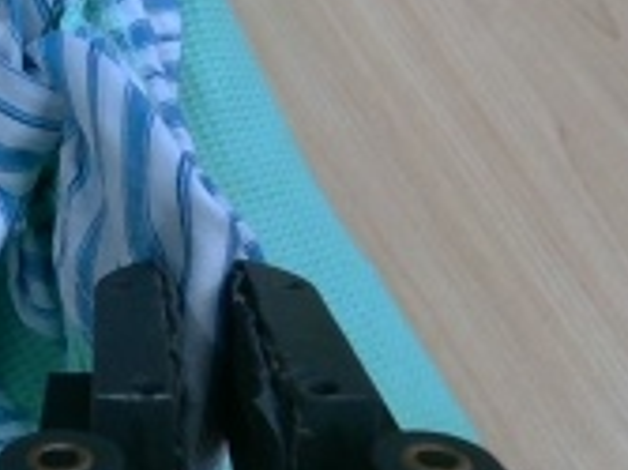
The camera is separated from the spot at pixel (344, 441) by 7.0 cm.
The distance from the camera to the spot at pixel (554, 460) is 20.8 cm.
In terms of distance to the camera, between the spot at pixel (144, 426) and the spot at pixel (528, 283) the larger belongs to the spot at pixel (528, 283).
In this photo, of the spot at pixel (129, 253) and the spot at pixel (366, 227), the more distant one is the spot at pixel (366, 227).
Judging by eye, the spot at pixel (524, 268) is 23.0 cm from the camera.
Measured in 3D, the distance from the spot at pixel (554, 460) to the spot at pixel (344, 441) is 15.2 cm.
